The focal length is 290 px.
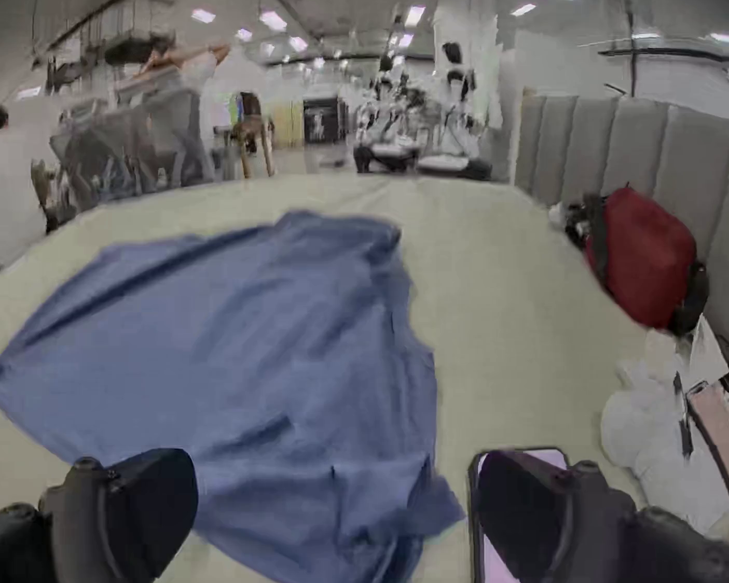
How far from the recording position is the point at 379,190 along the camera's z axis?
0.815 meters

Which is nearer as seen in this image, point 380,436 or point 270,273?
point 380,436

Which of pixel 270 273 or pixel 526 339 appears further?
pixel 270 273

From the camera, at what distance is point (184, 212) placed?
71.2cm

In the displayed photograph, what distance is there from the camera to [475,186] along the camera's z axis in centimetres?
90.0

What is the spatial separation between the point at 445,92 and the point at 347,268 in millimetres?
2794

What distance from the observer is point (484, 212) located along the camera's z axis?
663mm

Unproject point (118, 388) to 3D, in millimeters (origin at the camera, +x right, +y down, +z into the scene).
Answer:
(-247, 94, 216)

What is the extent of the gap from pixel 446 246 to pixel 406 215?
0.164 meters

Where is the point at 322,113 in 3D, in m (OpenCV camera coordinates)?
(-0.987, -4.582, 6.682)

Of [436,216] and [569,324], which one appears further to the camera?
[436,216]

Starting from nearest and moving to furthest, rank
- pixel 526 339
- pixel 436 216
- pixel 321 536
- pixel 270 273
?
pixel 321 536, pixel 526 339, pixel 270 273, pixel 436 216

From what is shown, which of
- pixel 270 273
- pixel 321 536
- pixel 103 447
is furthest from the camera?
pixel 270 273

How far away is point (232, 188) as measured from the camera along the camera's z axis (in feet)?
3.060

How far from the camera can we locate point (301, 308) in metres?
0.319

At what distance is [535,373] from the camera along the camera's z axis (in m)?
0.251

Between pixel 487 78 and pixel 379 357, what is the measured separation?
389.1cm

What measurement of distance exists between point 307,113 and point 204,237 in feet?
25.417

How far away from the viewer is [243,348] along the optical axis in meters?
0.274

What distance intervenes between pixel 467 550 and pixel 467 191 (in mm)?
886

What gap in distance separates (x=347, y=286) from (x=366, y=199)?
1.458 ft

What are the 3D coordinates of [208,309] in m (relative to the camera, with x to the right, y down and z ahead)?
(-0.190, 0.020, 0.328)

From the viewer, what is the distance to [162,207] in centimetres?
81.8
